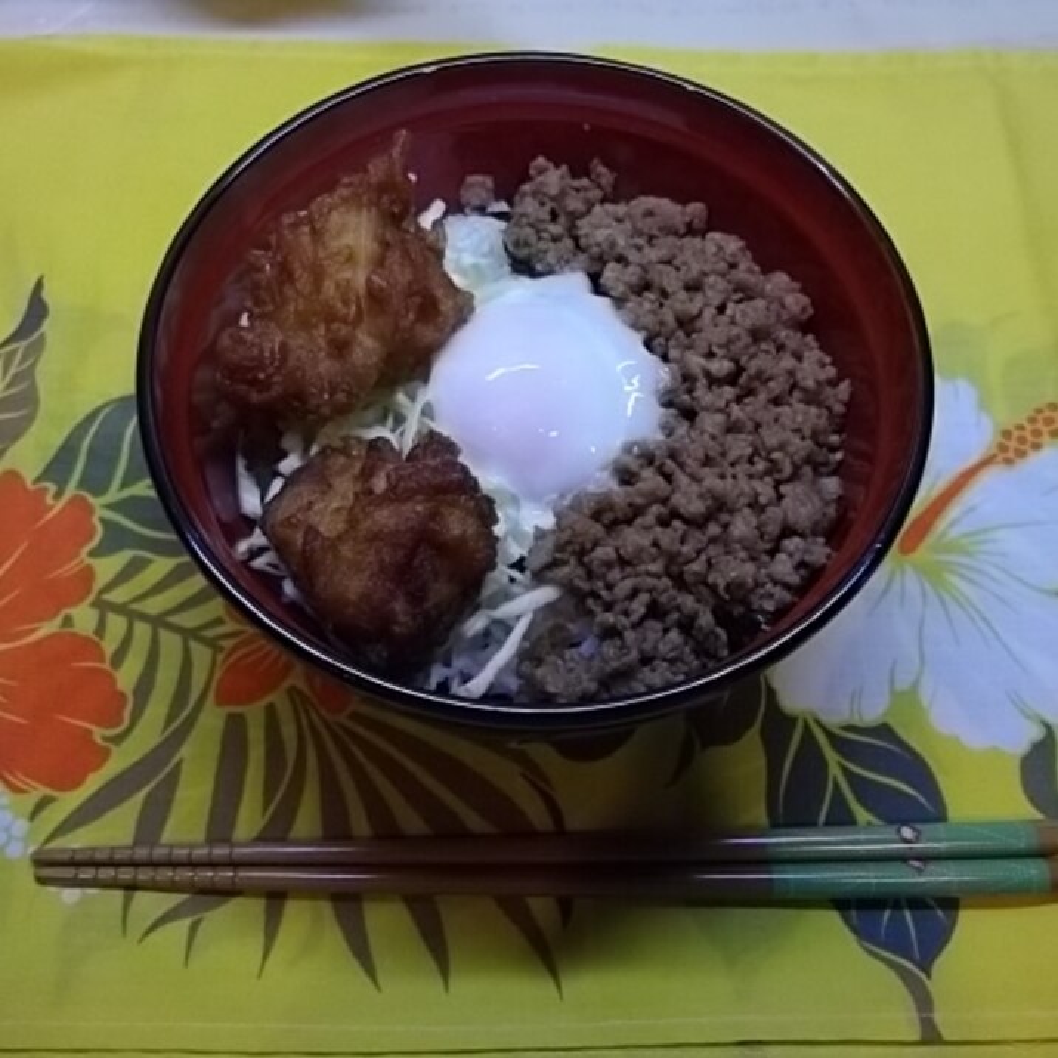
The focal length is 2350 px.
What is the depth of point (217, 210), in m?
0.49
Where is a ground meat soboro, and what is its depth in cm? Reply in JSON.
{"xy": [711, 455], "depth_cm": 48.7}
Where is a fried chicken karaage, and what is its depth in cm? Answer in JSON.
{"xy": [340, 302], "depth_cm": 48.5}
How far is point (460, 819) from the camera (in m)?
0.50
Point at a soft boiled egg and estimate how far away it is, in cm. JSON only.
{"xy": [544, 386], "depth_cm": 50.0}
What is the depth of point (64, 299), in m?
0.56
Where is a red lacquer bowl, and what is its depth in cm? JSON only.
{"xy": [504, 148], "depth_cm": 52.7}
